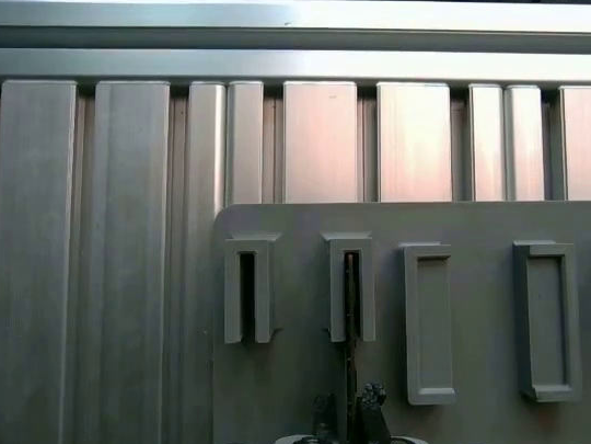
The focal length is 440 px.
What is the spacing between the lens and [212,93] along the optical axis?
182mm

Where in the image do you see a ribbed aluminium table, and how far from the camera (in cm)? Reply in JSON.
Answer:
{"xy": [93, 280], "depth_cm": 17.8}

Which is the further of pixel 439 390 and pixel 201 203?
pixel 201 203

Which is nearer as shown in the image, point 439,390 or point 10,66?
point 439,390

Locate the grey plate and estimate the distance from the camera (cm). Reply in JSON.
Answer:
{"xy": [290, 389], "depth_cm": 17.0}

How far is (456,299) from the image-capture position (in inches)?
6.70

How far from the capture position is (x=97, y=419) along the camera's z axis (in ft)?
0.57

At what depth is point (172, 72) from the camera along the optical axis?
182 mm

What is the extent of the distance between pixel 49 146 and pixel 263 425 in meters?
0.14

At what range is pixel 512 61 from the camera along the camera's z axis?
0.18m

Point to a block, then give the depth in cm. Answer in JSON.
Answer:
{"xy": [351, 249], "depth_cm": 15.4}

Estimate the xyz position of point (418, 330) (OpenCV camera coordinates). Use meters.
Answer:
(0.046, 0.040, 0.161)

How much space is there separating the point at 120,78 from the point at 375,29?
0.359ft

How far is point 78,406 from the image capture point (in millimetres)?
176

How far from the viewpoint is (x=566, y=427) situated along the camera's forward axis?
0.17 m

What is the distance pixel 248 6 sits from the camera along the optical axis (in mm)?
182

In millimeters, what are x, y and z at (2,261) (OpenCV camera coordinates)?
(-119, 16, 178)

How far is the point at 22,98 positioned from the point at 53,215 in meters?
0.05
